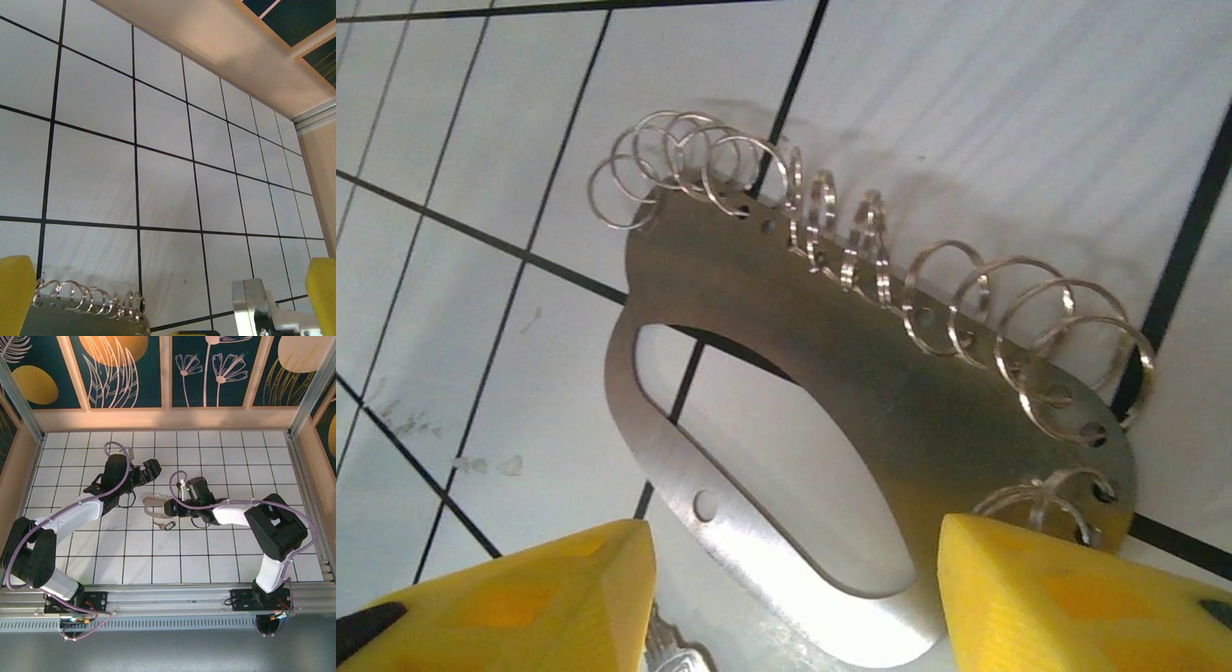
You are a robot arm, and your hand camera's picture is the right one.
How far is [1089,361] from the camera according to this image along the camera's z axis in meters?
0.101

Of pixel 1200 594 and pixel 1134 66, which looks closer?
pixel 1200 594

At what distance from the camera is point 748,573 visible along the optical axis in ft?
0.440

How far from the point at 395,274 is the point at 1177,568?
0.325 m

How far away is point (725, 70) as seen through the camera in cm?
16.7

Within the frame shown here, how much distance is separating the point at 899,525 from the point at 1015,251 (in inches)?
2.42

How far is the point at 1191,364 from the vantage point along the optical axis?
0.093 m

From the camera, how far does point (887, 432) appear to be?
0.120 meters

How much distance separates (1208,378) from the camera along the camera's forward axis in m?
0.091

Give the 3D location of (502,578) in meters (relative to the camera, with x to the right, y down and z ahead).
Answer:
(-0.037, 0.031, 0.071)

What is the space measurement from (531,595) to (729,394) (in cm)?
8.1

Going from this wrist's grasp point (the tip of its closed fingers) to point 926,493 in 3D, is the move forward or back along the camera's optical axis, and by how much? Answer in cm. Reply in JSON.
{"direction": "forward", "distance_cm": 2.1}

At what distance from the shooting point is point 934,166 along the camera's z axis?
0.125 m

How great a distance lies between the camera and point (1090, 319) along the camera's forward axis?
0.334ft

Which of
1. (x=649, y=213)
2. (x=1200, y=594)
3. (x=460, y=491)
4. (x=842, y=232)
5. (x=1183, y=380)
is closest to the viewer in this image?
(x=1200, y=594)

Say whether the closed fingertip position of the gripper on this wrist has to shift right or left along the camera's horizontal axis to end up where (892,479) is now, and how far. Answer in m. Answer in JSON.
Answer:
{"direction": "right", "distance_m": 0.021}

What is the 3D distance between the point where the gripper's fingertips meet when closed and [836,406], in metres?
0.041

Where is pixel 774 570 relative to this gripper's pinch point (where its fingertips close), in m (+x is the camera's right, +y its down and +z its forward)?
(-0.004, 0.020, 0.037)

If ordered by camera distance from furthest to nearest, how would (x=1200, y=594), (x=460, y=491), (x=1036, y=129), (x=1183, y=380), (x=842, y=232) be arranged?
(x=460, y=491) → (x=842, y=232) → (x=1036, y=129) → (x=1183, y=380) → (x=1200, y=594)

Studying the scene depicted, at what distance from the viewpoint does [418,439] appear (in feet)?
0.770

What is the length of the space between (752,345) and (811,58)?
80 millimetres

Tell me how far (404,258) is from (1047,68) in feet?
0.952

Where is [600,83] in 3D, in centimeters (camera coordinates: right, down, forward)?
(-6.7, -9.5, 20.2)

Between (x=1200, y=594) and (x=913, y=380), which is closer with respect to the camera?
(x=1200, y=594)

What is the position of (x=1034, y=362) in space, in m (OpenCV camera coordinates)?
(0.048, 0.004, 0.106)

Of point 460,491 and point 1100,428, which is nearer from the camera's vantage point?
point 1100,428

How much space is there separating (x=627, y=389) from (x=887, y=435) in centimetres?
8.5
